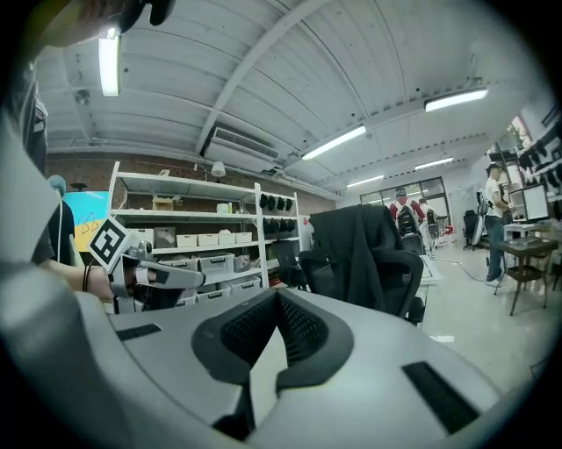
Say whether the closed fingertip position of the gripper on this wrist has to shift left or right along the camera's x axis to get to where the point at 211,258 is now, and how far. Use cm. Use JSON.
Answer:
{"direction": "left", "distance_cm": 83.1}

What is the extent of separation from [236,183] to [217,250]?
1497mm

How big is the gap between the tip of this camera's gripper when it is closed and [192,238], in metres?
1.785

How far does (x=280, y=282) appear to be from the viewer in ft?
7.841

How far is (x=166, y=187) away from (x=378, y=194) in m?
6.412

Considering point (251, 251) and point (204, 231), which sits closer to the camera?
point (204, 231)

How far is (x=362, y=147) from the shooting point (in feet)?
8.821

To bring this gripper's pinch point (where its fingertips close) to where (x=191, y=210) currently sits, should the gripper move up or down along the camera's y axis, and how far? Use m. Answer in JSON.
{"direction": "up", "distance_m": 0.243}

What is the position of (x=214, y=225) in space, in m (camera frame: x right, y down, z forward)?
(-1.204, 0.073, 2.288)

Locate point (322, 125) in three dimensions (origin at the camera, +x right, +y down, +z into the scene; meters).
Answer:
(0.763, -1.742, 2.043)

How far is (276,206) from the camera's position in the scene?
2.573 meters

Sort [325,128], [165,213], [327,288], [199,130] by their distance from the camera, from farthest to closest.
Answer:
[325,128]
[199,130]
[165,213]
[327,288]

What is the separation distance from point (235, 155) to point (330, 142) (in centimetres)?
171.3

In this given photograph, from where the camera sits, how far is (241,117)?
1735 millimetres

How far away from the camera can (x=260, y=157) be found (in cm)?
249.8

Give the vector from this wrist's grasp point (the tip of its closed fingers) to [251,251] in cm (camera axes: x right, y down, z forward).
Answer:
(-56.7, 53.1, 246.3)

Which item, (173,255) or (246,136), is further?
(246,136)

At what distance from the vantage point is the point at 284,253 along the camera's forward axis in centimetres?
222.9

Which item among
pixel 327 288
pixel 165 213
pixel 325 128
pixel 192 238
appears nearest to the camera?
pixel 327 288

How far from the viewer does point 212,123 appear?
1530 mm

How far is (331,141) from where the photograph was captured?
195.3 centimetres

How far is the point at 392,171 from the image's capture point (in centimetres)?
364.6

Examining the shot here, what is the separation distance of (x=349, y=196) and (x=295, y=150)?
396.6 centimetres

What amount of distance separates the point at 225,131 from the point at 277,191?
83.40 inches

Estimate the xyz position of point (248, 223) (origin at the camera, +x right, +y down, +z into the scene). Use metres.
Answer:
(-0.660, 0.028, 2.729)

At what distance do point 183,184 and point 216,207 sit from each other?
2.902ft

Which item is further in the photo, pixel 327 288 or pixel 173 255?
pixel 173 255
